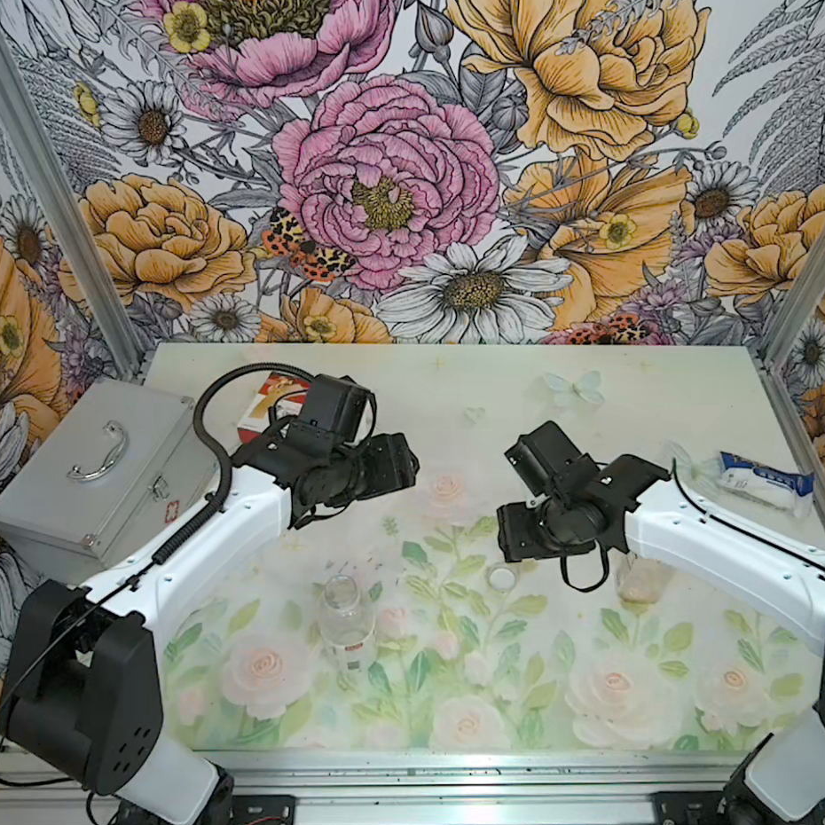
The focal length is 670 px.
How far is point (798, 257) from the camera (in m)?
1.131
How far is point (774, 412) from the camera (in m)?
1.167
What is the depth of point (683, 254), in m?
1.118
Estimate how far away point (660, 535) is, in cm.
57.1
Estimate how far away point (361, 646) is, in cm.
79.5
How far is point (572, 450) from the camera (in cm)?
68.6
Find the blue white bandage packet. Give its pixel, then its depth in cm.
(734, 471), 104.1 cm
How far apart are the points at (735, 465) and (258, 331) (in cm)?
85.2
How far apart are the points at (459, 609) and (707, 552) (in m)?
0.461
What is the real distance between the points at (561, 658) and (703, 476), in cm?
39.2
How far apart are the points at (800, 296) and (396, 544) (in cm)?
80.9
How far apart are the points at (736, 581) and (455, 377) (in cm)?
77.3
